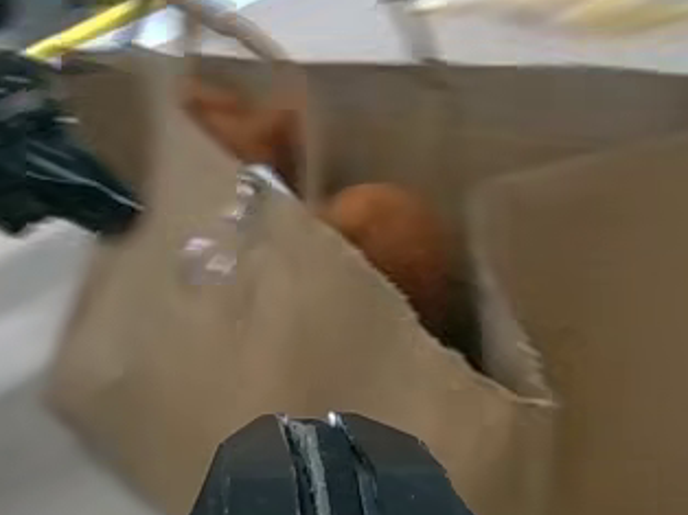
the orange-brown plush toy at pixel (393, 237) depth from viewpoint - 24.4 cm.
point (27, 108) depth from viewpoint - 30.1 cm.
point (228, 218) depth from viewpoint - 25.2 cm.
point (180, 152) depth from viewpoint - 26.9 cm.
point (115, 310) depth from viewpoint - 30.1 cm.
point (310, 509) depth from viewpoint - 6.9 cm.
